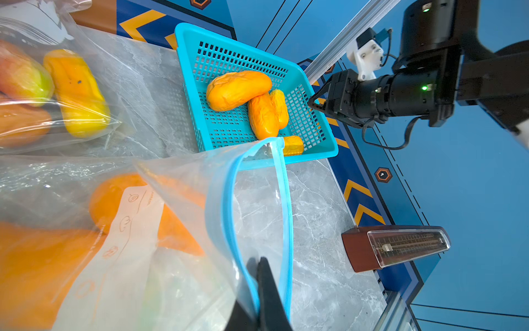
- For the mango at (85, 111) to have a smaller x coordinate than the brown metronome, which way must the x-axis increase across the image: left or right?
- right
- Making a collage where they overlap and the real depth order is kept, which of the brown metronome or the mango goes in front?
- the mango
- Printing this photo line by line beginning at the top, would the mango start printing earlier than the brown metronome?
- yes
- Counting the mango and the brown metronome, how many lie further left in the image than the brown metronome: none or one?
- one
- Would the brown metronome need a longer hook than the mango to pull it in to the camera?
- yes
